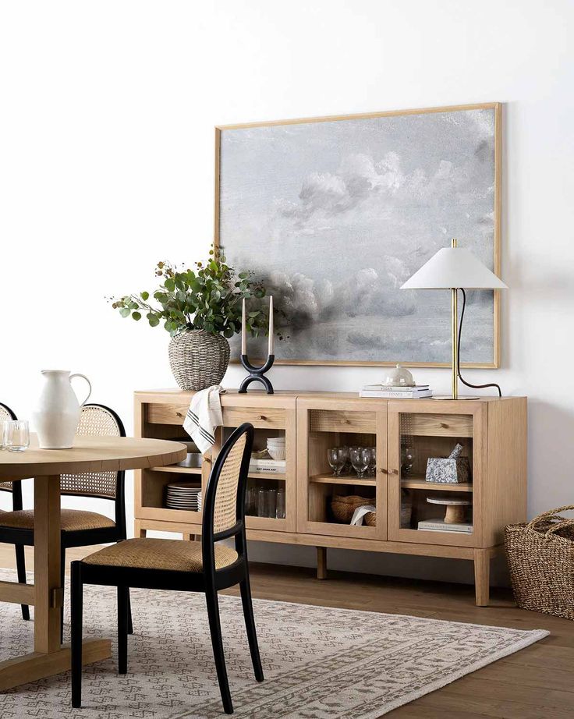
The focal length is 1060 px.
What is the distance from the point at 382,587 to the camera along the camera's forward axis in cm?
439

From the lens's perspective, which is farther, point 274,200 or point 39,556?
point 274,200

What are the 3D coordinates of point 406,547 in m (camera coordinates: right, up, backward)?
(0.47, -0.73, -4.16)

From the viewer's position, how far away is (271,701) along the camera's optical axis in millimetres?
2871

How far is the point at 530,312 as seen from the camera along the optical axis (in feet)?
14.3

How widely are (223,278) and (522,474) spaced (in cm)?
157

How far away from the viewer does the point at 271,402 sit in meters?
4.41

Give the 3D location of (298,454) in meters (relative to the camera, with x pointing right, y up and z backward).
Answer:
(0.05, -0.39, -4.33)

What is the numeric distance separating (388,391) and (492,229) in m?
0.82

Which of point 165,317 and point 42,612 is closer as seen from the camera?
point 42,612

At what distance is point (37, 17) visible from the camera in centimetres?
548

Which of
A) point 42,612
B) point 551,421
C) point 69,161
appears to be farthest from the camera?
point 69,161

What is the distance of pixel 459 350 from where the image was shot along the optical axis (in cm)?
446

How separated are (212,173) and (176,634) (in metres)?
2.31

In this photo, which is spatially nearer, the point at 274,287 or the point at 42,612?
the point at 42,612

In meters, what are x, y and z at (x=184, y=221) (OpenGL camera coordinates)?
(-0.49, 0.66, -5.09)

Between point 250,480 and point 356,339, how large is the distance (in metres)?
0.77

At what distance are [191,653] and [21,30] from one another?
3590 mm

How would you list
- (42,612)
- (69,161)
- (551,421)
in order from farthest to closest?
(69,161)
(551,421)
(42,612)

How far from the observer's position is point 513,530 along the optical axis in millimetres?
4004

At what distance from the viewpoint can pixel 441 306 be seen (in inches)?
177

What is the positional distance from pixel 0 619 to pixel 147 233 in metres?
2.09

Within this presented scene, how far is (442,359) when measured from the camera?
4.49 meters
